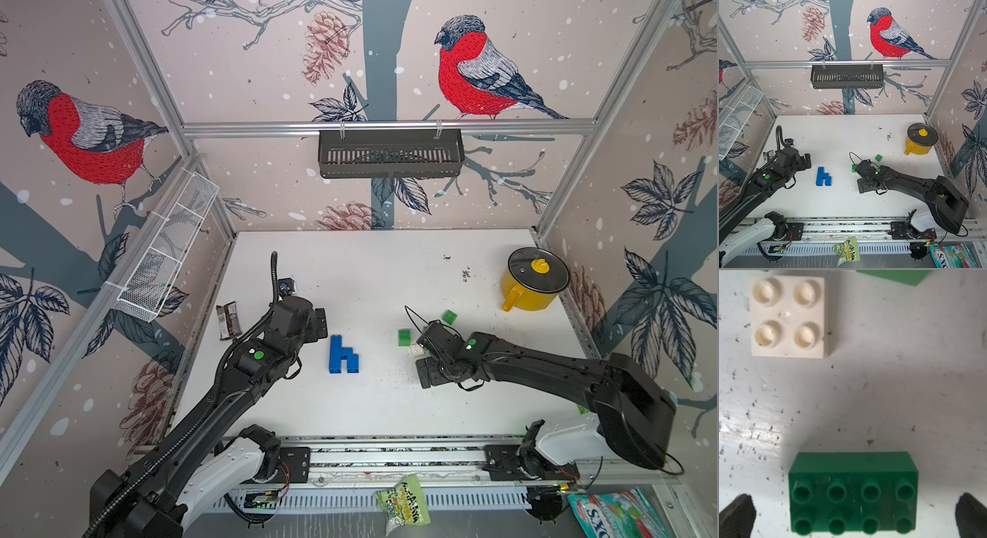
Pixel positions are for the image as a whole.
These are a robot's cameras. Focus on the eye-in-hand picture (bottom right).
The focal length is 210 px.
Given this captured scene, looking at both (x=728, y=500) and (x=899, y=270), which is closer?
(x=899, y=270)

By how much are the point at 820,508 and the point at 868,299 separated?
0.100m

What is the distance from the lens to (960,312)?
105 mm

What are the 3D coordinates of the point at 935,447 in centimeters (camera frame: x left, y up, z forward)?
(-4.8, -2.3, 12.1)

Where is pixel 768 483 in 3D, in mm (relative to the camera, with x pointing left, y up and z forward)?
(49, -43, 125)

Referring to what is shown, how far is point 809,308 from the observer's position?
8.4cm

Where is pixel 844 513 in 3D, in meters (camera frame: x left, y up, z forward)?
(0.004, -0.049, 0.105)

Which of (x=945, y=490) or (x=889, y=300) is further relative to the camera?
(x=945, y=490)

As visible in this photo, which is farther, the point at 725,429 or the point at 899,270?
the point at 725,429

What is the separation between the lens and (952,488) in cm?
12.7

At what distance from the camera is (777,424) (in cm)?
11.7

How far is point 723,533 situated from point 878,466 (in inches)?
2.66

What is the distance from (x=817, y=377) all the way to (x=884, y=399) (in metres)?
0.039

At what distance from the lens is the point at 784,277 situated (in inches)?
3.26

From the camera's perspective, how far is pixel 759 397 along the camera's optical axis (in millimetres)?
114

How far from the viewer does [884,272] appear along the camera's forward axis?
0.305ft

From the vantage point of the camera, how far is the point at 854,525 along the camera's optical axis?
10.7cm

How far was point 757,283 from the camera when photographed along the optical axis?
0.080 m

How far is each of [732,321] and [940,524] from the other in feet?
0.528

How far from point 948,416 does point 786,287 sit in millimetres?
103

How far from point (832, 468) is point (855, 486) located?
1.4 centimetres
